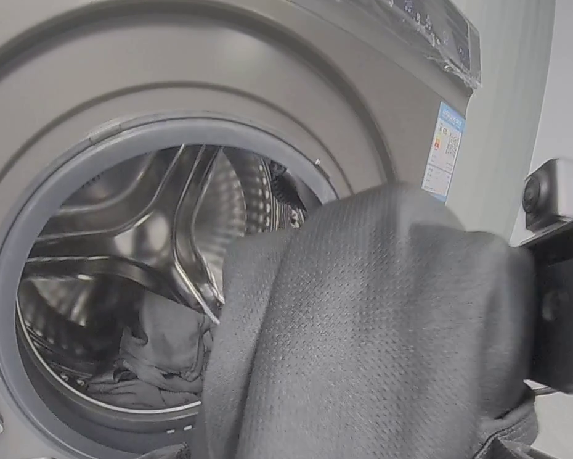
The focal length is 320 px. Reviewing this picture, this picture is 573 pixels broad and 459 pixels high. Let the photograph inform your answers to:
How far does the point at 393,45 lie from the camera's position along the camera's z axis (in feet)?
0.885

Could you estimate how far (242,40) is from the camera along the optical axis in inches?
8.37

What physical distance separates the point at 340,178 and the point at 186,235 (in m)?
0.310

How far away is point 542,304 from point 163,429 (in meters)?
0.369

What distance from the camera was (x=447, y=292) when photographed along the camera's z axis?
0.083 meters

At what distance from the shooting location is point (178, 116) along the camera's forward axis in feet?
0.664

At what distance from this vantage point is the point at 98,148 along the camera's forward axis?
0.588 ft

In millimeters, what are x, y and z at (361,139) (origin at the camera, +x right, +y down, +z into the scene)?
(68, -85, 290)

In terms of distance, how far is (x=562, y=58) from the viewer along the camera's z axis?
5.758 feet

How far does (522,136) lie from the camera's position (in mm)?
1748

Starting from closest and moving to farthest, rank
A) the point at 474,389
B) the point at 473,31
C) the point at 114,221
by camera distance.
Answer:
the point at 474,389
the point at 473,31
the point at 114,221

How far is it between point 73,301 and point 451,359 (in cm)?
53.3

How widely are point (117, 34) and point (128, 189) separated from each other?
312mm

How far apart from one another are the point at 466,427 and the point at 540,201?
0.104 meters

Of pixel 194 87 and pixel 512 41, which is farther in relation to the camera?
pixel 512 41

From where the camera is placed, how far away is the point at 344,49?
0.247m

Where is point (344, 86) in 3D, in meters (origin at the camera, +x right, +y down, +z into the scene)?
(0.045, -0.122, 0.261)

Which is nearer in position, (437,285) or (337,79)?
(437,285)

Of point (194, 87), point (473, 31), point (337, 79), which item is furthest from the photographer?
point (473, 31)

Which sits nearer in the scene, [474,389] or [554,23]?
[474,389]

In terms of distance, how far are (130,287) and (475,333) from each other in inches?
19.66

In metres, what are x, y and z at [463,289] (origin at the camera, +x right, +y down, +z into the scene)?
(0.051, 0.016, 0.082)

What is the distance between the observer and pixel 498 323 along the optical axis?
7.9cm
